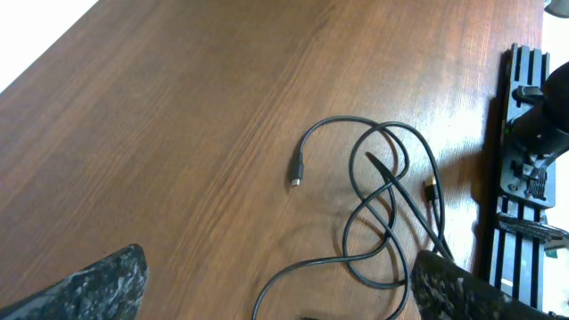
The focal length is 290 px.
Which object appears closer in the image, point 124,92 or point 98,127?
point 98,127

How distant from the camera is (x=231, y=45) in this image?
0.515 m

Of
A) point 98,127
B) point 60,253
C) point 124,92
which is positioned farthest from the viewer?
point 124,92

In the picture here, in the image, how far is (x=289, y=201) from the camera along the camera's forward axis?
394mm

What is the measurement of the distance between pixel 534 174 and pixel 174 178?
0.485 metres

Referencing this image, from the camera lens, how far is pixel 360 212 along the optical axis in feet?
1.275

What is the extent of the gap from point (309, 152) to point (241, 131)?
0.352 ft

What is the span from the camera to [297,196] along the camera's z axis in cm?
39.6

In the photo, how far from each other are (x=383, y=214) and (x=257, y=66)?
1.026 feet

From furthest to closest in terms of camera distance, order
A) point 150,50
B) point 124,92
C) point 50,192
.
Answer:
point 150,50, point 124,92, point 50,192

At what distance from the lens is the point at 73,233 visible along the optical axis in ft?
1.219

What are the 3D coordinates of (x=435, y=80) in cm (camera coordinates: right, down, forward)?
(25.6, -13.5, 48.8)

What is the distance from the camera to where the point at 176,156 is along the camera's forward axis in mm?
420

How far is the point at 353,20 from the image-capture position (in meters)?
0.547

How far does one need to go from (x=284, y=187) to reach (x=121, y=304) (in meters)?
0.324

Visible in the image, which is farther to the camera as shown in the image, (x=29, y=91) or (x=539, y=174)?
(x=29, y=91)

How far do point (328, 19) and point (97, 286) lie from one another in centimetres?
57.6

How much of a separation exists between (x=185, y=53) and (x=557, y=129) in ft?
1.817

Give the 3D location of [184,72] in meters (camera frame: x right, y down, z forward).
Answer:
(-0.169, -0.147, 0.486)

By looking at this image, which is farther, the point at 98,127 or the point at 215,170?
the point at 98,127

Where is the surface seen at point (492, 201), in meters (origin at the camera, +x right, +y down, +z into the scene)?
(0.287, 0.058, 0.395)

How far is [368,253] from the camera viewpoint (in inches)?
14.26

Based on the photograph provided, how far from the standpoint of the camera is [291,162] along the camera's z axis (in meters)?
0.418
